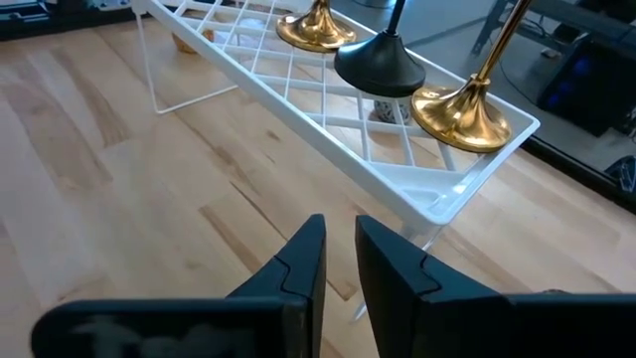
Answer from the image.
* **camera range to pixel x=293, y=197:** 34 centimetres.
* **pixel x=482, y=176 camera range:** 17 centimetres.
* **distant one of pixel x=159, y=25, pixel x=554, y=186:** Pixel x=159, y=25.
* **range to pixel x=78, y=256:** 26 centimetres.
